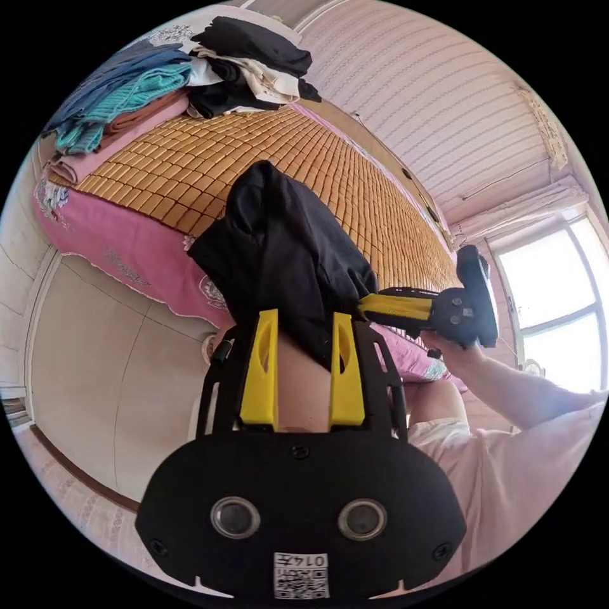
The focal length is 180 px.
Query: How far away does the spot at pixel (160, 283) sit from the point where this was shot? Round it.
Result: Around 23 centimeters.
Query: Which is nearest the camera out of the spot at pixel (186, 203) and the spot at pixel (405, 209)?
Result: The spot at pixel (186, 203).
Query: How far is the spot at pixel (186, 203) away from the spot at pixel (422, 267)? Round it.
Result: Around 77 centimeters.
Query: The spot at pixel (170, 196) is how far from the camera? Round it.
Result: Around 19 centimeters.
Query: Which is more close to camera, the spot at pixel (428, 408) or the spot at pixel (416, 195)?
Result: The spot at pixel (428, 408).
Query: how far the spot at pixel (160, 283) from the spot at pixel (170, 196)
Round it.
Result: Around 14 centimeters.
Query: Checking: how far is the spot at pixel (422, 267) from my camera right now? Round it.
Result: Around 62 centimeters.
